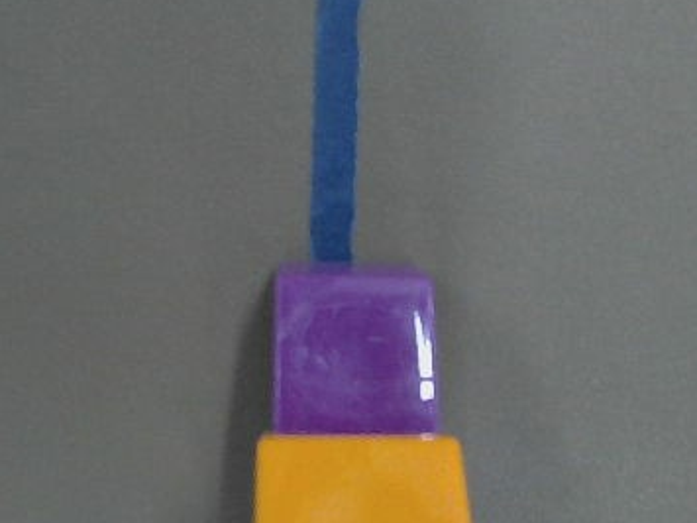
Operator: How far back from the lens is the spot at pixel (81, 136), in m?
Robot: It's about 0.196 meters away.
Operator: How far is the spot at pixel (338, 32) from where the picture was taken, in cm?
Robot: Estimated at 19.7 centimeters.
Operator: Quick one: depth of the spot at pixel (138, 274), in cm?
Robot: About 20.0 centimeters.
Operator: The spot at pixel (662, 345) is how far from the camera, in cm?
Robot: It's about 20.9 centimeters away.
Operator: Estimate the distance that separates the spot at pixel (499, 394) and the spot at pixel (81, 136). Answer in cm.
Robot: Somewhere around 10.9 centimeters.
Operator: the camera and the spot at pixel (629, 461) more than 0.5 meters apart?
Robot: No.
